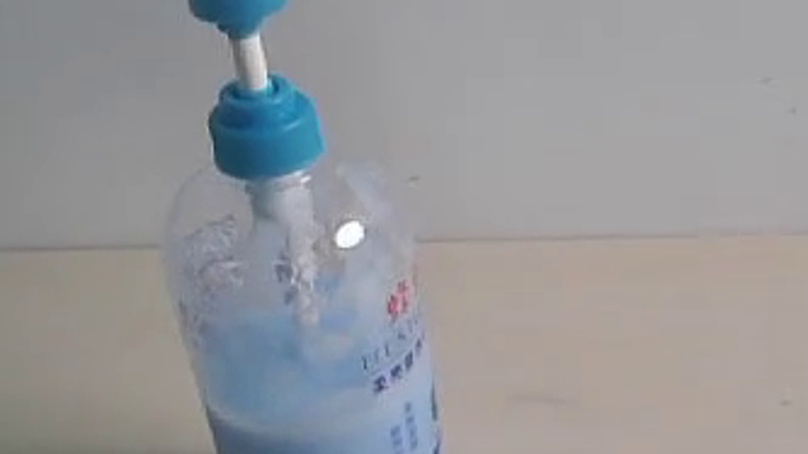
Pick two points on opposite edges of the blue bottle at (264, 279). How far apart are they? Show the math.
True span ≈ 8.6 cm
Edge pixels: (170, 295), (412, 255)
Apparent span = √((412 − 170)² + (295 − 255)²) = 245 px
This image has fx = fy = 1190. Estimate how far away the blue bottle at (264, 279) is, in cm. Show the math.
Depth = focal length × true span / apparent span = 1190 × 8.6 / 245 = 41.8 cm
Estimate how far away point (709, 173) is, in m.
0.669
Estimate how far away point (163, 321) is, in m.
0.662
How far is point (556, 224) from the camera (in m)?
0.697
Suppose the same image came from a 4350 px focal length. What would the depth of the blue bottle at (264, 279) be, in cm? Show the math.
Depth = focal length × true span / apparent span = 4350 × 8.6 / 245 = 152.7 cm
